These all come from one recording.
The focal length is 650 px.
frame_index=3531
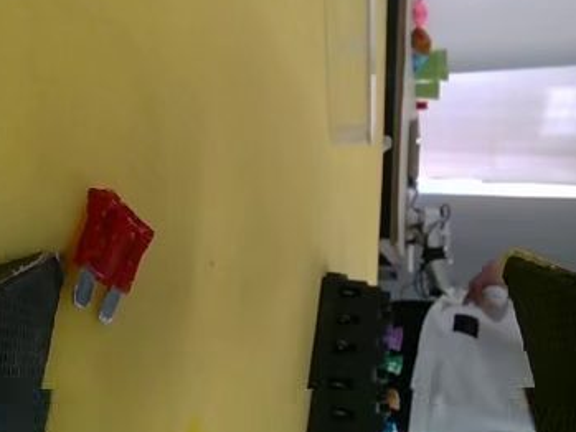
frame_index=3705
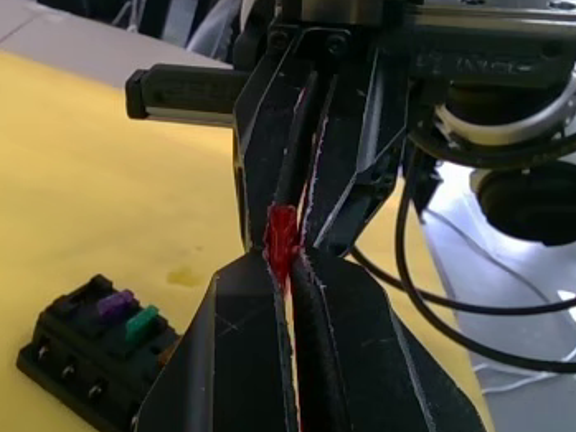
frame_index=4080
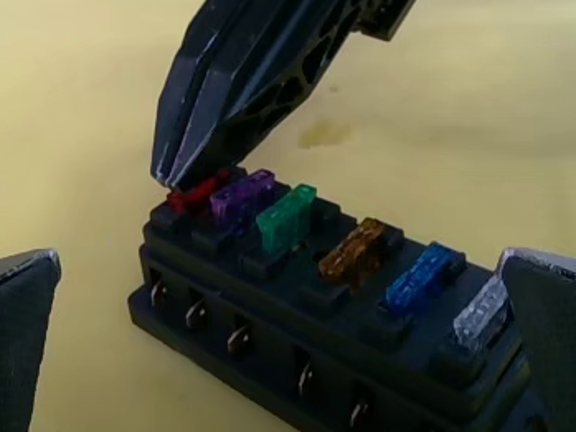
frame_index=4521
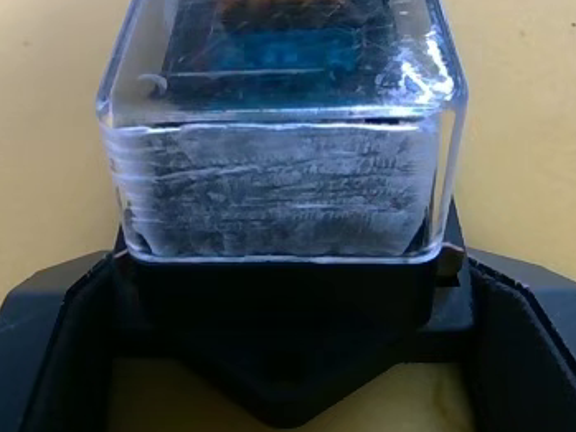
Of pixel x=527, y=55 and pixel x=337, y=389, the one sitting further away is pixel x=527, y=55.
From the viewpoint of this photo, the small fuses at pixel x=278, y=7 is 0.081 m away.
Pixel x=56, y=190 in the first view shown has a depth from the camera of 0.099 m.
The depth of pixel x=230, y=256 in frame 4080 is 0.155 m.
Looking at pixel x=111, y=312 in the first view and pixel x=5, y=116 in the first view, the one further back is pixel x=111, y=312 in the first view.
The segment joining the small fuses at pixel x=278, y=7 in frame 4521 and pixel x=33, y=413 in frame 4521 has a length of 0.055 m.
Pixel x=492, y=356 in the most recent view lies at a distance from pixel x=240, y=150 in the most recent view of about 0.039 m.
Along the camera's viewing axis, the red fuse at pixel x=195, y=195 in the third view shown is 0.164 m out.
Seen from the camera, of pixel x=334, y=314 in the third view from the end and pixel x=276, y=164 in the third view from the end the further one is pixel x=276, y=164 in the third view from the end.
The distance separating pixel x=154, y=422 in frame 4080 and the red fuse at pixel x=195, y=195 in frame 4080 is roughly 0.057 m.
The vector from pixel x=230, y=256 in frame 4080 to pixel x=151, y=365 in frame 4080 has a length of 0.040 m.
